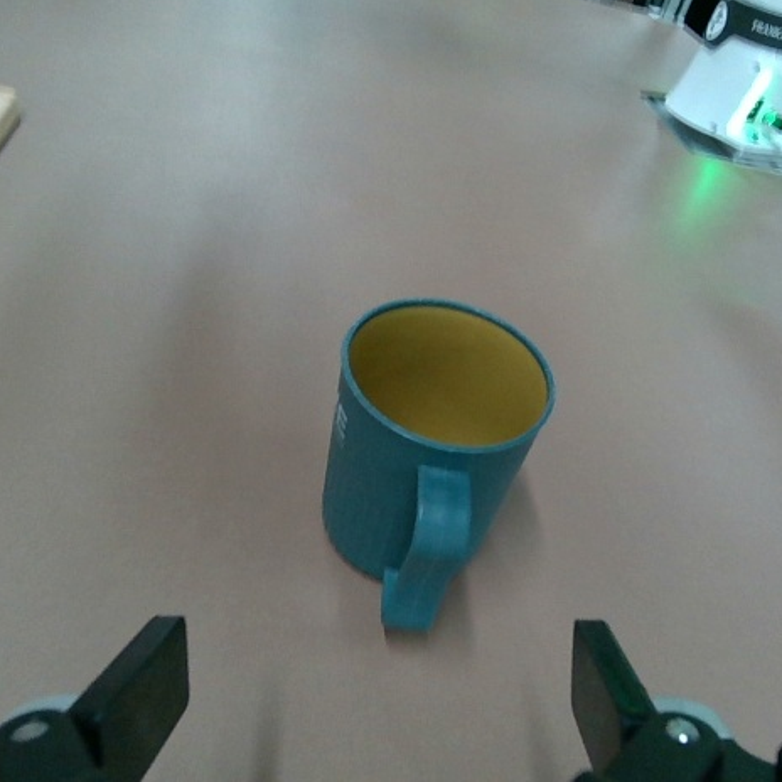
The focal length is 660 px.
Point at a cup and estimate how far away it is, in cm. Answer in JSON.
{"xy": [435, 447], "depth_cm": 20.6}
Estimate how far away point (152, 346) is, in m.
0.343
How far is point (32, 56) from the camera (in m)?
0.580
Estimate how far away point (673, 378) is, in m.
0.422
